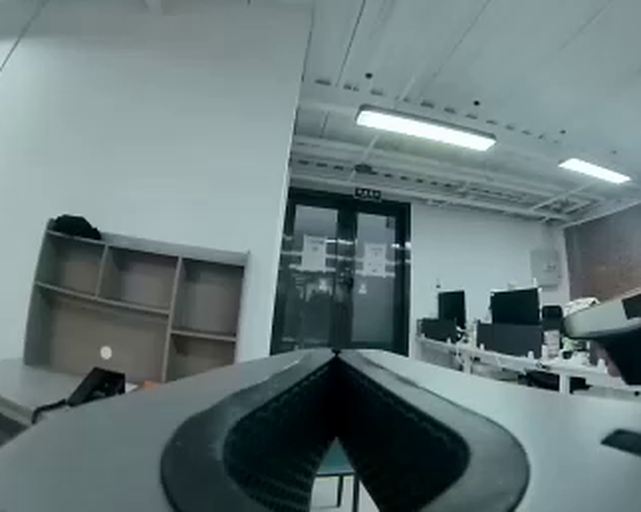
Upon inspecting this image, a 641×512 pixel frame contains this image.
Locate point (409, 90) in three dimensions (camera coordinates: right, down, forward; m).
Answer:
(0.743, -1.352, 2.140)

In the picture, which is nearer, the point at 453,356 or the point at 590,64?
the point at 590,64

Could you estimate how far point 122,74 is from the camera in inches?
48.54

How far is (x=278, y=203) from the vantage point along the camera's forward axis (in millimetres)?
1297

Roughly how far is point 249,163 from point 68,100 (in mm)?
1092

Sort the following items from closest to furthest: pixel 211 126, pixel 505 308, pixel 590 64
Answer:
pixel 211 126 → pixel 590 64 → pixel 505 308

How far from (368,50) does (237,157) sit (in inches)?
52.24

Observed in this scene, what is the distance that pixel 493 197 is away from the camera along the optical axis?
398.7 cm

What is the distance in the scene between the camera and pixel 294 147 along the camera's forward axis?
299.9 centimetres

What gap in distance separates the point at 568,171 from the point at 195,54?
426.9cm

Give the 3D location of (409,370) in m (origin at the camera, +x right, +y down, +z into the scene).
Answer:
(0.029, 0.038, 0.096)

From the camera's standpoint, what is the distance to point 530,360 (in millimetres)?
1891

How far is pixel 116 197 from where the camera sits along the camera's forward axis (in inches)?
46.13

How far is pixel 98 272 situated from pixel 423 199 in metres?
3.988

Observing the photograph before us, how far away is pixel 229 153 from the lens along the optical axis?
1.283 m

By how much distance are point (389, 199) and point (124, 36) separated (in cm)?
365.7

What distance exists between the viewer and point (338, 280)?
3.975 meters

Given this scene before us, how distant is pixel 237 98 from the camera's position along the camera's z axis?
1.323 meters

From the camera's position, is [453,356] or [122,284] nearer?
[122,284]

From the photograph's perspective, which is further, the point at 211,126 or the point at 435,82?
the point at 435,82

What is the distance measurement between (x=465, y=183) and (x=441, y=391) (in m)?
4.229

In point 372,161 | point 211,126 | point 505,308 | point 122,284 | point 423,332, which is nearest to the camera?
point 122,284

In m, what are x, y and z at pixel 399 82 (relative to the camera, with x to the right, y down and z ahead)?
(0.637, -1.371, 2.059)
